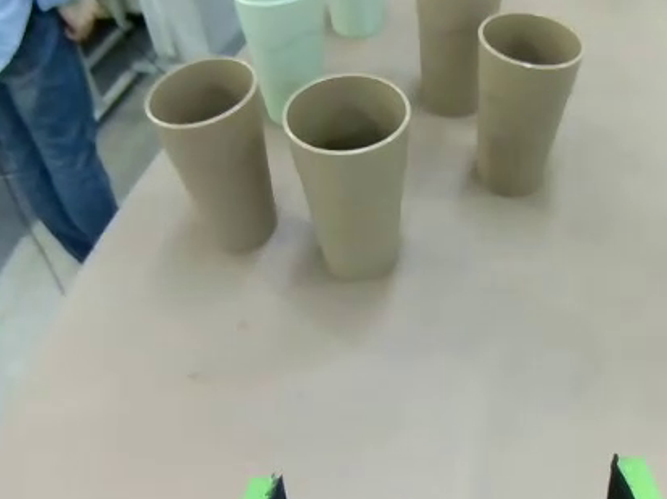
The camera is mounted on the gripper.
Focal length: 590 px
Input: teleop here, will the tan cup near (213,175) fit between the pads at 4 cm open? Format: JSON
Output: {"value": false}
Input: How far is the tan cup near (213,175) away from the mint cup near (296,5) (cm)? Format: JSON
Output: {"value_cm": 18.7}
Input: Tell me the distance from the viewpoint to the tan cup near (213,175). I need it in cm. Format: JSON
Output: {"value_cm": 43.0}
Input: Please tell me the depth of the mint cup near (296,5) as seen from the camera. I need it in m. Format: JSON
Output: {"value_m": 0.481}
